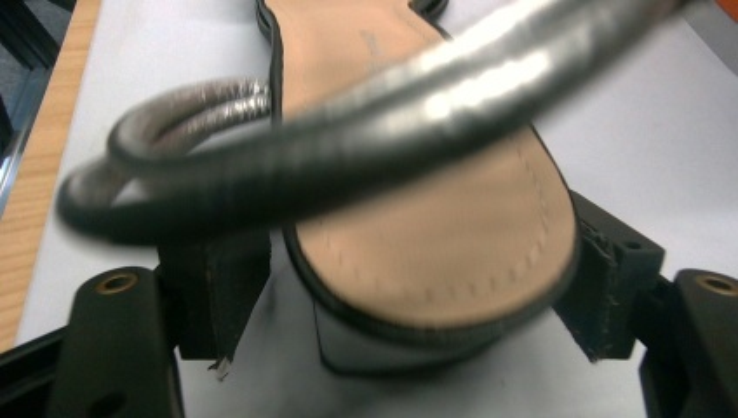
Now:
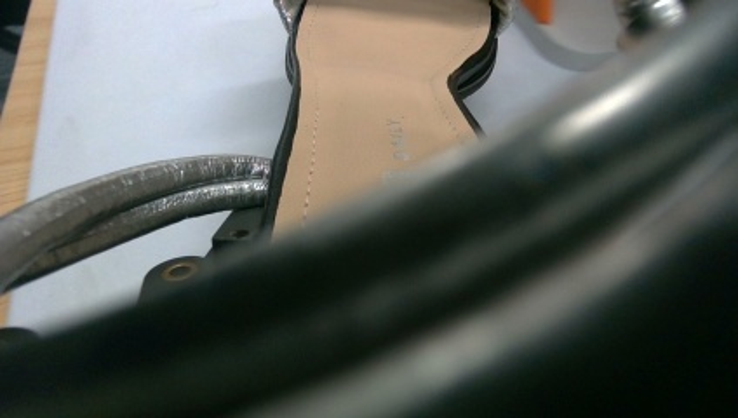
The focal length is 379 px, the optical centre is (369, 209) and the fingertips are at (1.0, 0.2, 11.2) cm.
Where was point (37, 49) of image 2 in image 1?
[76, 50]
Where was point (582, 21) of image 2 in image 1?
out of view
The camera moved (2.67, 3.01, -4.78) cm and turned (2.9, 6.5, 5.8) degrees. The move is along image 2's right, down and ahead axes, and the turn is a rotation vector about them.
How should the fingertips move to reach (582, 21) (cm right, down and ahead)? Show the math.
Same point in image 1: out of view, so can't triangulate
Estimated depth ≈ 23.2 cm
Right of the camera ≈ 13.2 cm
Down from the camera ≈ -11.6 cm
Offset = (right, down, depth) - fingertips = (13.2, -11.6, 23.2) - (1.0, 0.2, 11.2) = (12.2, -11.8, 12.0) cm
Would closing now pinch that exact spot? no
